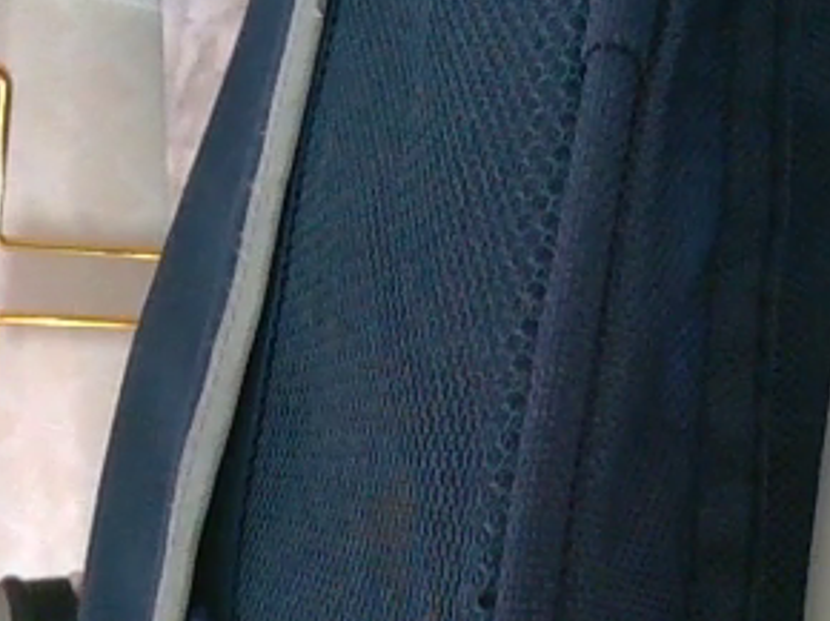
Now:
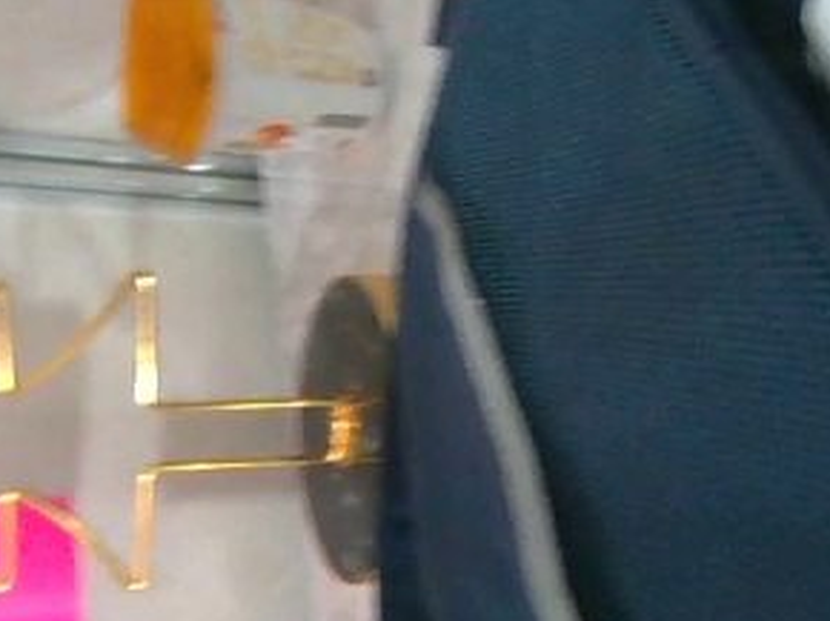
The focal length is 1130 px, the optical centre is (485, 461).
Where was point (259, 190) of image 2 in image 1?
out of view
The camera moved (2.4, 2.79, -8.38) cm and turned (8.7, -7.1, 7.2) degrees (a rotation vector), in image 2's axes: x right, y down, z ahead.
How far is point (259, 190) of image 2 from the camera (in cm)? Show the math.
Same point in image 1: out of view, so can't triangulate
Depth by eye ≈ 80.5 cm
